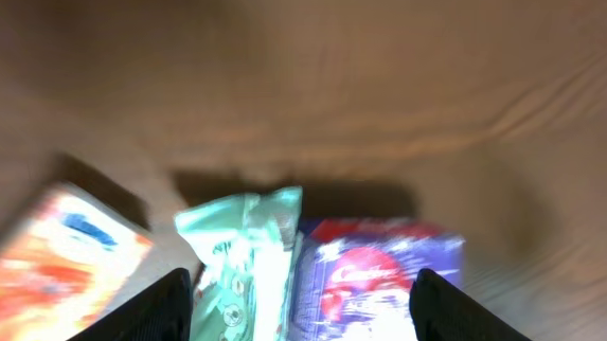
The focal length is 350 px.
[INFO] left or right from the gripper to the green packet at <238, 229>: Left.
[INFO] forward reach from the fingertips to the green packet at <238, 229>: 3.2 inches.
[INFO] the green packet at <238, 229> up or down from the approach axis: Down.
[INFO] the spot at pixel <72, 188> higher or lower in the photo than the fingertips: Higher.
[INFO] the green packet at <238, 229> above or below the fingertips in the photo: Above.
